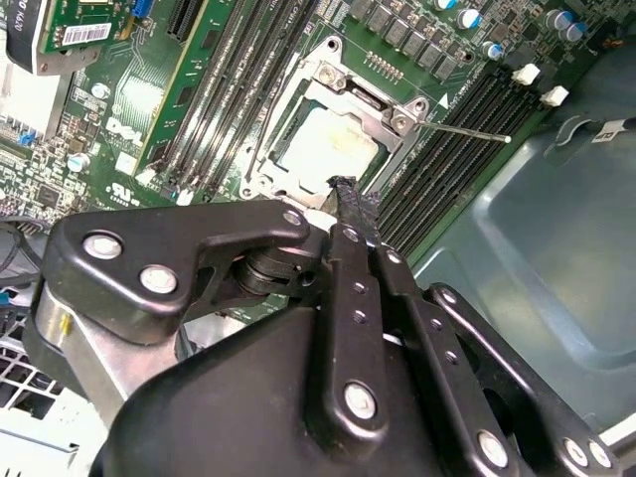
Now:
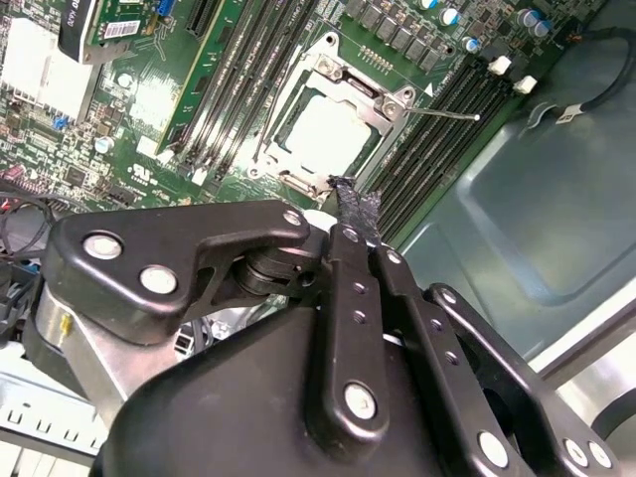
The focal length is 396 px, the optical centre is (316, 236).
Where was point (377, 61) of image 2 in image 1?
[385, 68]
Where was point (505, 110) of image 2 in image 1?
[529, 124]
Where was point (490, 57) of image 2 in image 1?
[515, 65]
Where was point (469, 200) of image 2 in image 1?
[486, 222]
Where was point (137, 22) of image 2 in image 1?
[108, 25]
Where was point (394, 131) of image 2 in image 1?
[403, 147]
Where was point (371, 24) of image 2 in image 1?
[379, 27]
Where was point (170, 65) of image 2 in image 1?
[151, 73]
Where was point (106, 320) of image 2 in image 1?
on the gripper
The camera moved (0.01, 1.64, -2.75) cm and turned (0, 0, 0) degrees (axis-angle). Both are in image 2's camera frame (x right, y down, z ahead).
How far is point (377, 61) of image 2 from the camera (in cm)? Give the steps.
Match in image 1: (385, 68)
Lens distortion: small
With the camera's turn undone = (385, 68) rotated by (0, 0, 0) degrees = (385, 68)
Shift in x = 385 − 377 = 8 px, too small to triangulate
Depth ≈ 22.8 cm
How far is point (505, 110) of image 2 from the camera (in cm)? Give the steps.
Match in image 1: (529, 124)
Lens distortion: small
With the camera's turn undone = (529, 124) rotated by (0, 0, 0) degrees = (529, 124)
Shift in x = 529 − 505 = 24 px
Pixels from centre = 529 − 316 = 213 px
Depth = (focal length × move right − pixels from centre × move ahead) ÷ shift = (396 × 0.01 − 213 × (-2.75)) ÷ 24 = (3.96 − (-585.75)) ÷ 24 = 589.71 ÷ 24 = 24.6 cm
